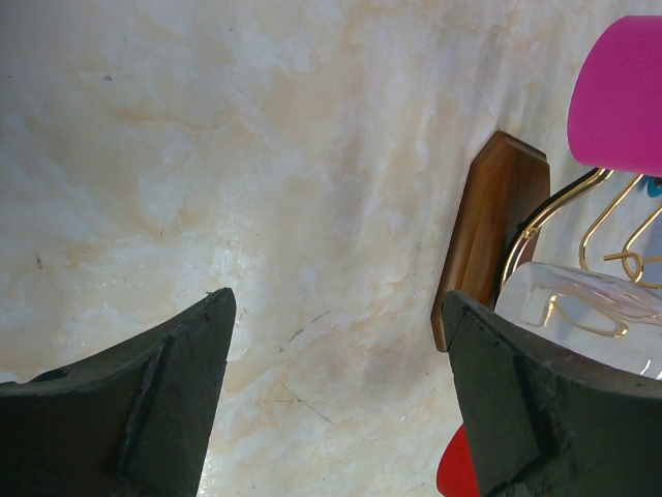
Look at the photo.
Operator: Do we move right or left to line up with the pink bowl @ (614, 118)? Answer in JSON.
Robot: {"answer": "right"}
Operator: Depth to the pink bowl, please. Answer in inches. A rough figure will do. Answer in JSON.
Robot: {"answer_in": 8}
